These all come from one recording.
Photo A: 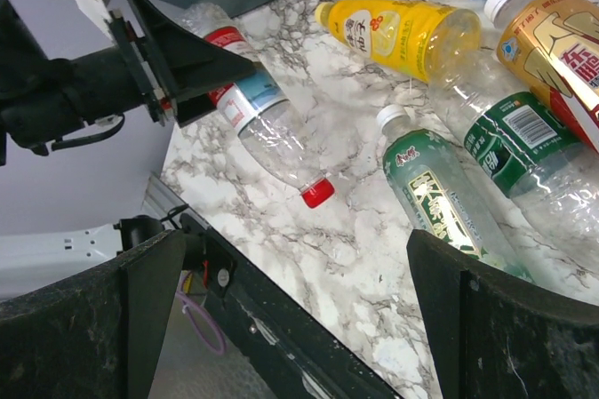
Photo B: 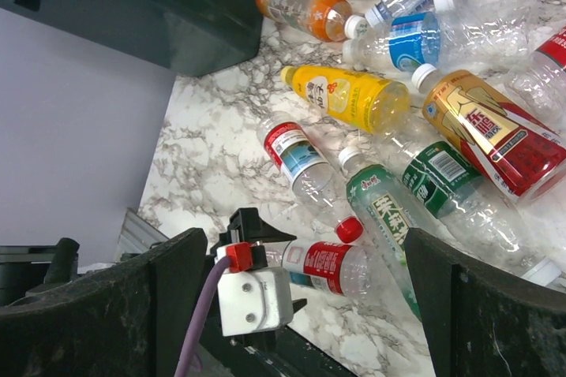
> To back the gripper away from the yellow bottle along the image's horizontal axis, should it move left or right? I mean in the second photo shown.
Left.
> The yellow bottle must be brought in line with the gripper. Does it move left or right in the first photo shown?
Left.
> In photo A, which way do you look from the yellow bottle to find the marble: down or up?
Down.
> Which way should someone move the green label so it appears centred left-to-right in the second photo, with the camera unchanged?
Left.
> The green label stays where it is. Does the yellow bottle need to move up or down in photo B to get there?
Down.
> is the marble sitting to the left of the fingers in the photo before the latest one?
No.
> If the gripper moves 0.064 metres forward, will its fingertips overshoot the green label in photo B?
No.
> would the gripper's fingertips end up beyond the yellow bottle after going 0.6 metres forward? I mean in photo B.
Yes.
